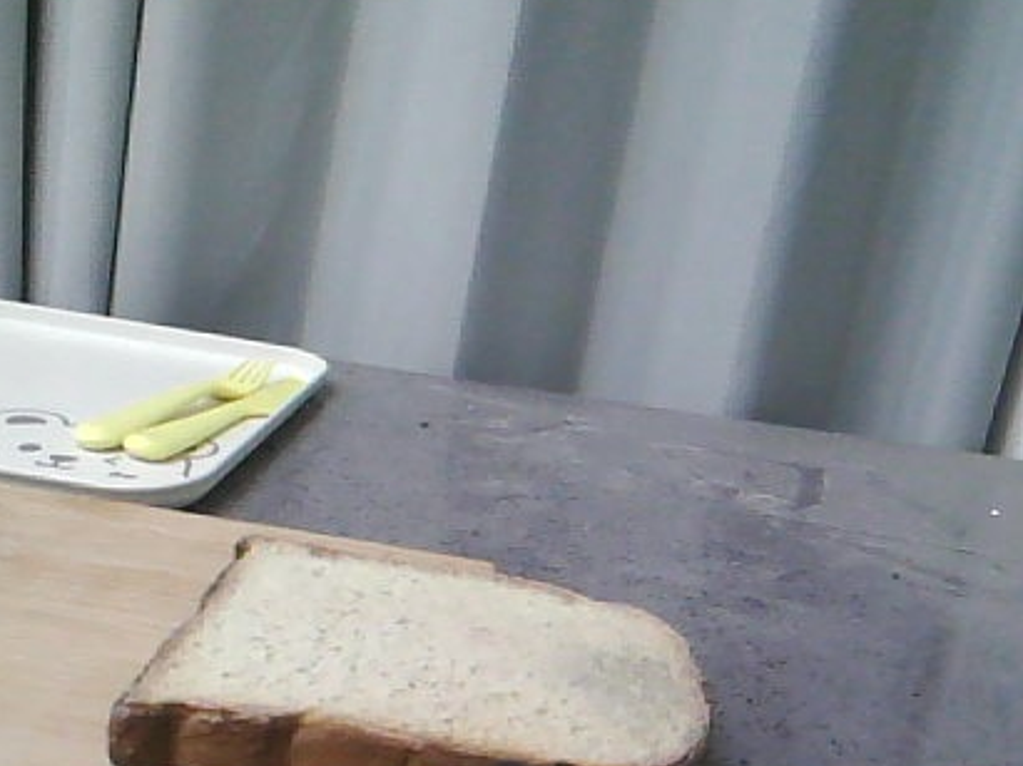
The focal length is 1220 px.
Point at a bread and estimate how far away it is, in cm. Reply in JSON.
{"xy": [349, 672], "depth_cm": 30.8}
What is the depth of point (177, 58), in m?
0.72
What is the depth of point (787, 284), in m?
0.74
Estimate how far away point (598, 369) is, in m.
0.78
